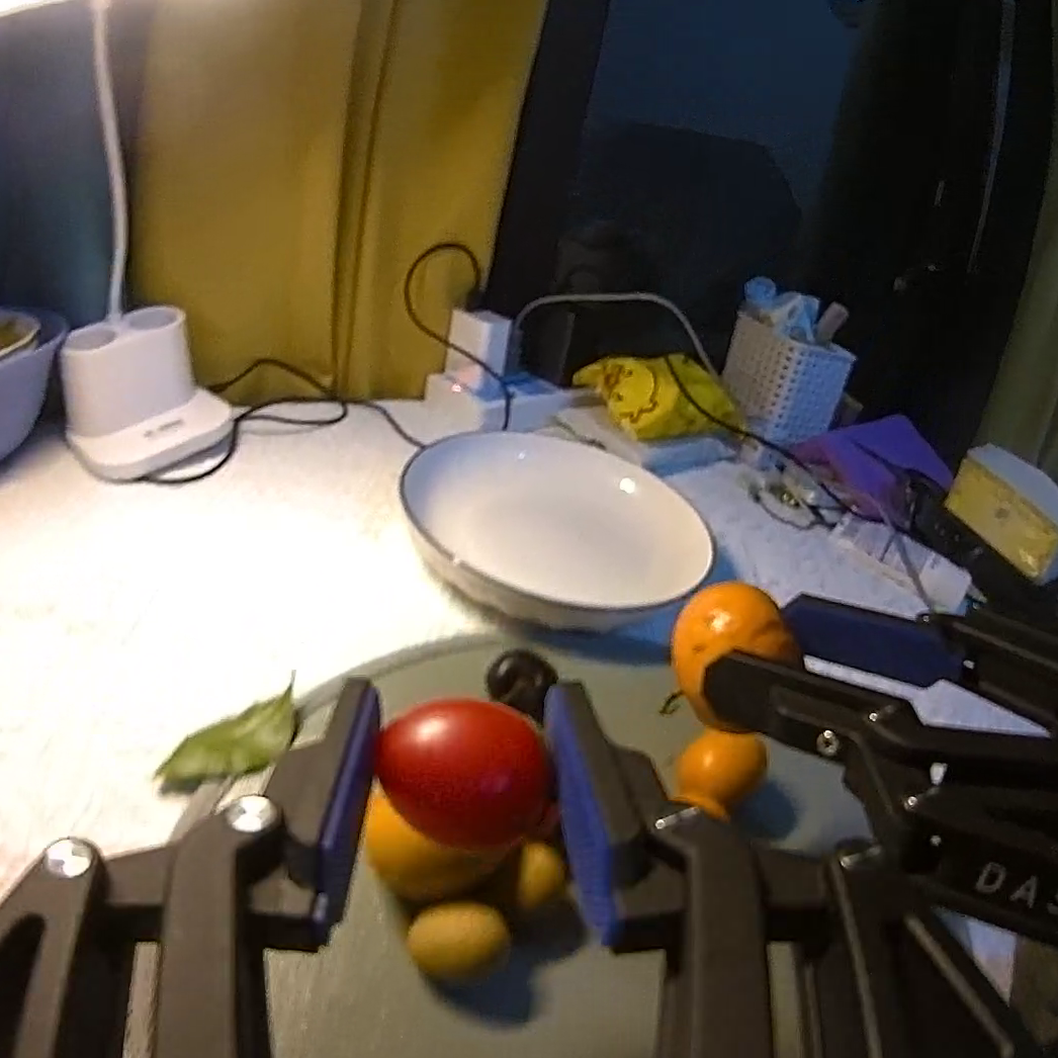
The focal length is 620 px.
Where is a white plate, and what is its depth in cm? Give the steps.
Position in the image: (544, 529)
Edge pixels: (401, 494), (708, 571)
Size in the image = √((708 − 401)² + (571 − 494)²) = 317 px
Actual size ≈ 16.9 cm
Depth = focal length × actual size ÷ size in the image = 620 × 16.9 ÷ 317 = 33.1 cm
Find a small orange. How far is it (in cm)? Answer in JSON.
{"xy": [718, 771], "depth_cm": 19.8}
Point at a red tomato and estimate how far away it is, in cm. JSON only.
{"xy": [465, 771], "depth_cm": 10.0}
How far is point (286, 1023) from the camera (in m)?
0.129
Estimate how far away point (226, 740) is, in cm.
20.4
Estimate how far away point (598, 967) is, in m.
0.157
